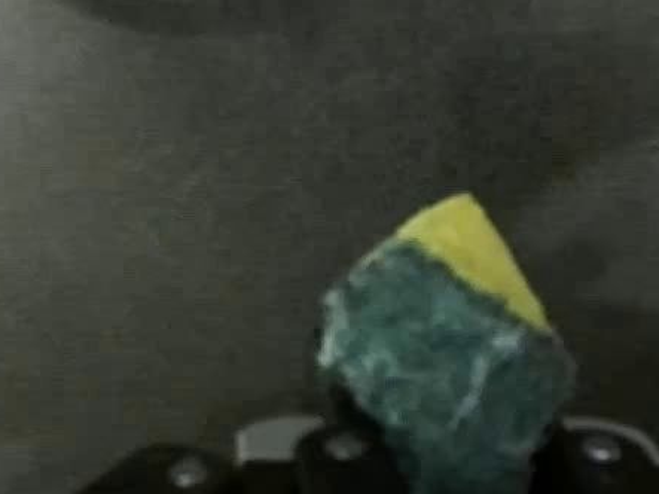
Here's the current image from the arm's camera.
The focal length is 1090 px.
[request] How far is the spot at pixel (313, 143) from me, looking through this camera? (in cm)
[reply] I'd estimate 18.9 cm.
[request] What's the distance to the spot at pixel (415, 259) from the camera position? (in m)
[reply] Its depth is about 0.140 m.
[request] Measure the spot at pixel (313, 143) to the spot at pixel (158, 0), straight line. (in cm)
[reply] 3.5 cm
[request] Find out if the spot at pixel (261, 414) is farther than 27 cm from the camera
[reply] No.
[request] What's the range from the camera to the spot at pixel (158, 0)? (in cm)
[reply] Close to 17.9 cm.
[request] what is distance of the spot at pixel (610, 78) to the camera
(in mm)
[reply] Estimated at 182 mm.
